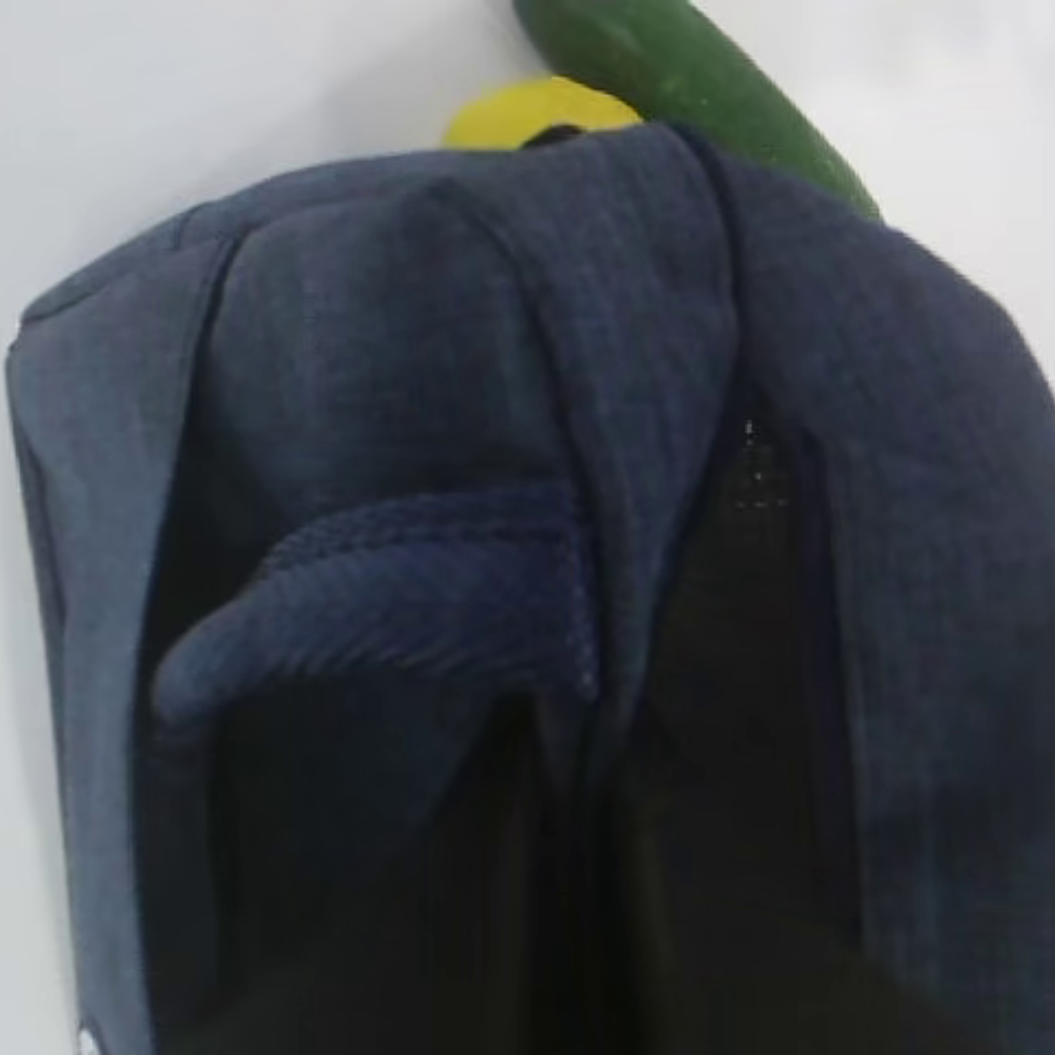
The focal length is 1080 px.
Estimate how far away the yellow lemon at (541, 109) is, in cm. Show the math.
Real size ≈ 5.0 cm
Endpoints: (446, 129), (610, 95)
Apparent size = √((610 - 446)² + (129 - 95)²) = 167 px
Distance = focal length × real size / apparent size = 1080 × 5.0 / 167 = 32.3 cm
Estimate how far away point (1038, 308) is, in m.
0.43
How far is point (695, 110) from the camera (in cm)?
31.8
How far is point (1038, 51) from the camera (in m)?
0.43
